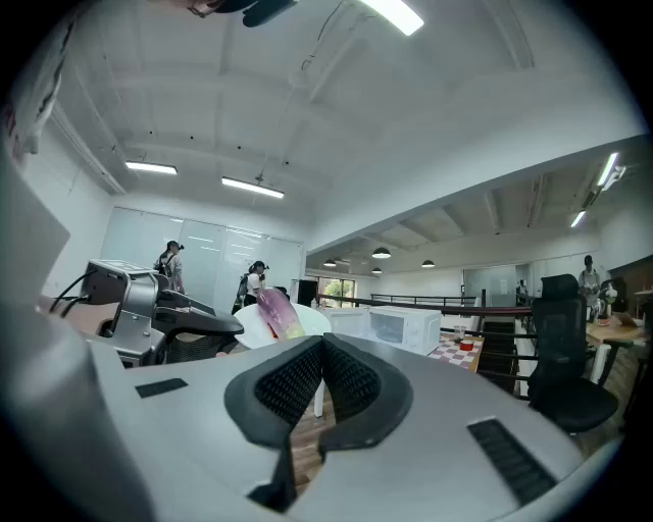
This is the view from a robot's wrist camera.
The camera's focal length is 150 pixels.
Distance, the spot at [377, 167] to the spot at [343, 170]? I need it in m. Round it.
~1.0m
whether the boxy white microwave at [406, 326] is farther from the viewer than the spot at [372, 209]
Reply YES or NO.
NO
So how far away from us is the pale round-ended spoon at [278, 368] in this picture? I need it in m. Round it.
No pale round-ended spoon in view, so I can't say.
